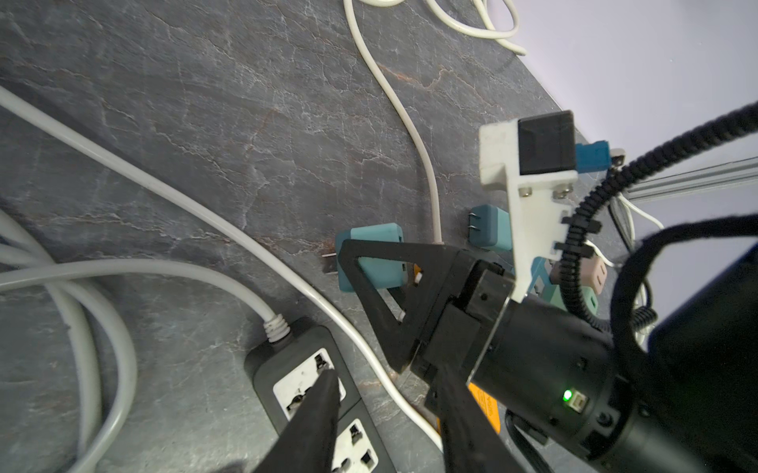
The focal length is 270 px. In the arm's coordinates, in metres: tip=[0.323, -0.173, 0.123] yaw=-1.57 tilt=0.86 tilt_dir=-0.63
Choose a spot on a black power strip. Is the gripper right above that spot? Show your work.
Black power strip: at (295, 369)
Where the gripper would land: (305, 347)
Gap right in the picture ≈ -0.005 m
Gap up in the picture ≈ -0.010 m
Picture right, in the arm's axes = (cos(yaw), sin(yaw)) = (cos(-1.57), sin(-1.57)) = (0.001, -1.000)
Picture up, in the arm's axes = (-sin(yaw), cos(yaw)) = (1.000, 0.001)
Move = gap right × picture right + gap up × picture up = -0.005 × (0.001, -1.000) + (-0.010) × (1.000, 0.001) = (-0.010, 0.005) m
Goal = tip + move = (0.323, -0.173) + (-0.010, 0.005) = (0.313, -0.168) m
Distance to move = √((-0.010)² + 0.005²) = 0.011 m
Lined up (within 0.02 m)? 0.011 < 0.02, so yes
